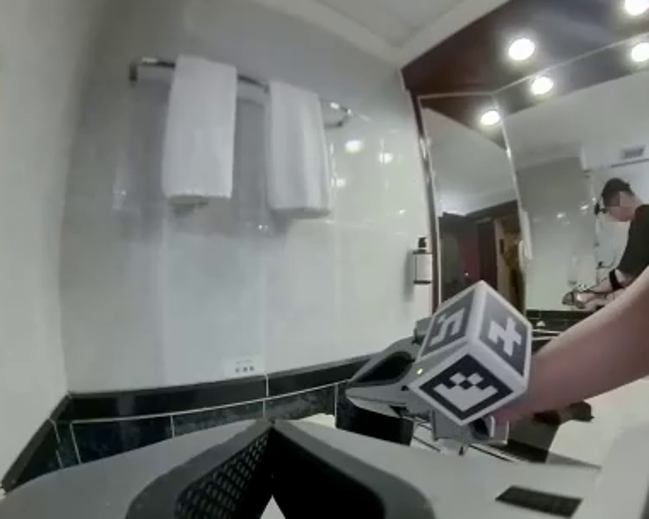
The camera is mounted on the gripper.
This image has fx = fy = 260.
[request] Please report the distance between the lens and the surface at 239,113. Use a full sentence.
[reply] The distance between the lens and the surface at 239,113 is 615 mm.
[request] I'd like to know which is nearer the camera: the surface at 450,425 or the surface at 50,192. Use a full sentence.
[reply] Measured from the camera, the closer of the surface at 450,425 and the surface at 50,192 is the surface at 450,425.
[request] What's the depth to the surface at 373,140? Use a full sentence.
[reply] The distance from the camera to the surface at 373,140 is 905 mm.
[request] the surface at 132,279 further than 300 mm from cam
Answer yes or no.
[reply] Yes
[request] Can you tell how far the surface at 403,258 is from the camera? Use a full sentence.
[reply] The z-distance from the camera to the surface at 403,258 is 928 mm.
